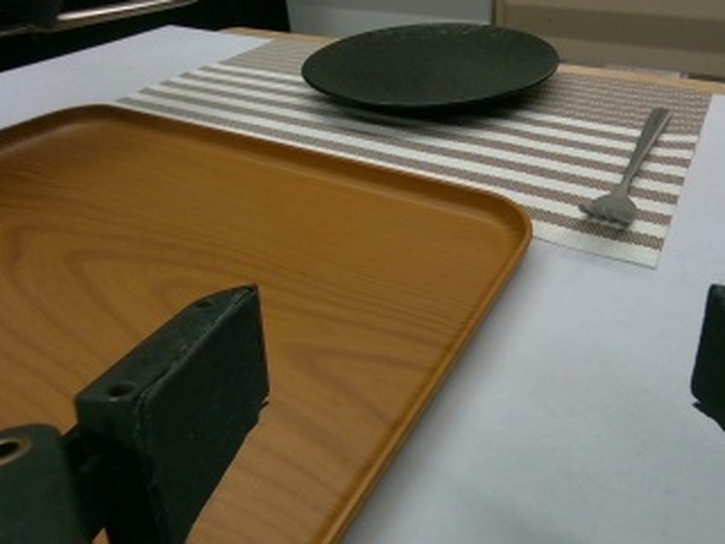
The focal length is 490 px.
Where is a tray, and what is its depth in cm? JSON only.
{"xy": [125, 227], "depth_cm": 25.8}
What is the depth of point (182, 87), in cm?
44.1
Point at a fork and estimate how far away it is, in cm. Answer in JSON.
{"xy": [630, 171], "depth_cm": 28.4}
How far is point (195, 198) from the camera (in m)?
0.279
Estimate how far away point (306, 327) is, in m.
0.197
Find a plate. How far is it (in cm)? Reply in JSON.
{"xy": [431, 62], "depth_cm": 43.4}
